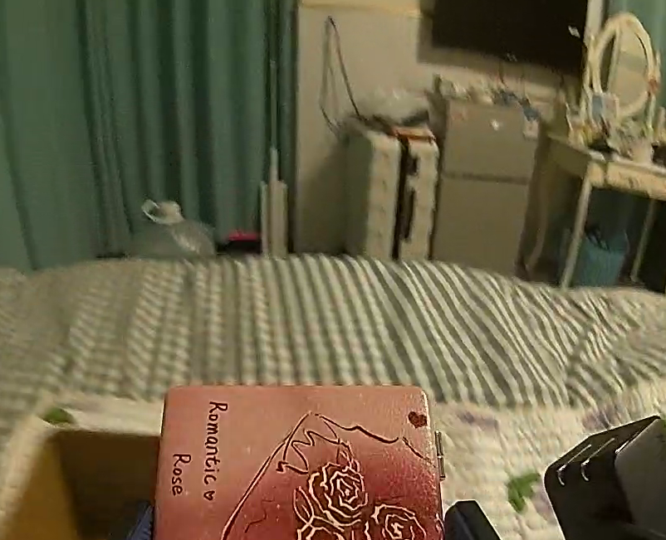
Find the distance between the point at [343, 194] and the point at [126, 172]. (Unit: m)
0.988 m
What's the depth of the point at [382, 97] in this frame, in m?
1.957 m
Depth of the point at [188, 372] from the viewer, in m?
0.479 m
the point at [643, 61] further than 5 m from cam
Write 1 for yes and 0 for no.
0
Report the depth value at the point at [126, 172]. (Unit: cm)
218.8 cm
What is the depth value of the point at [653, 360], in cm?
50.3 cm
